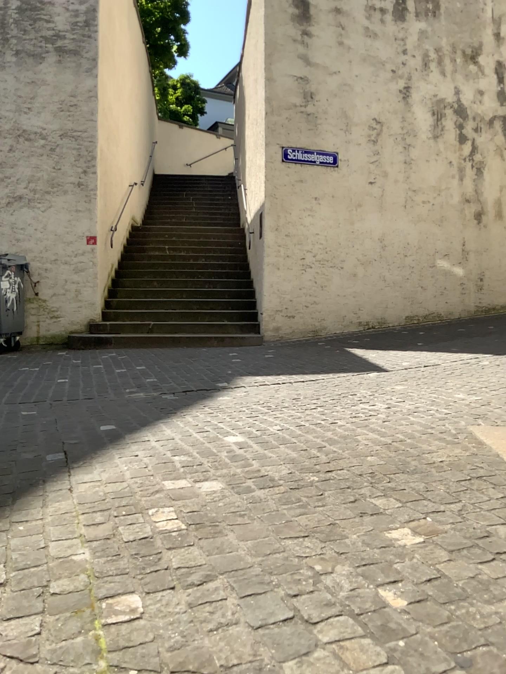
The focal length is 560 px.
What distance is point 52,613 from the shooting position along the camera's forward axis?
51.3 inches

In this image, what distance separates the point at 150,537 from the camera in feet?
5.53

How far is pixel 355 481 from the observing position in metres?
2.16

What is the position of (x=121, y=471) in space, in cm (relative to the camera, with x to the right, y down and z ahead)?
(-54, 55, 227)

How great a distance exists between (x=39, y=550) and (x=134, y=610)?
44 centimetres

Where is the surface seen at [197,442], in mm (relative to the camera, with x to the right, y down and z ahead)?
(-276, 525, 2734)

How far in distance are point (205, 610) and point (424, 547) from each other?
69 centimetres

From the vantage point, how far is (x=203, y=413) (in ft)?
11.4

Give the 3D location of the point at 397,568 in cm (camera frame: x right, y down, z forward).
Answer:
(39, 63, 150)

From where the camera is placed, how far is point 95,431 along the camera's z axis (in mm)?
3000

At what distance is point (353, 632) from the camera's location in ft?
4.05

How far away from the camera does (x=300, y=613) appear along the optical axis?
4.27ft

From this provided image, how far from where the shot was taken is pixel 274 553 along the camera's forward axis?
159 centimetres

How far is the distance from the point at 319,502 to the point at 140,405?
2124 millimetres

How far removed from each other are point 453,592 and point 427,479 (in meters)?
0.81

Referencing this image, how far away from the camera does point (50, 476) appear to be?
7.20 ft
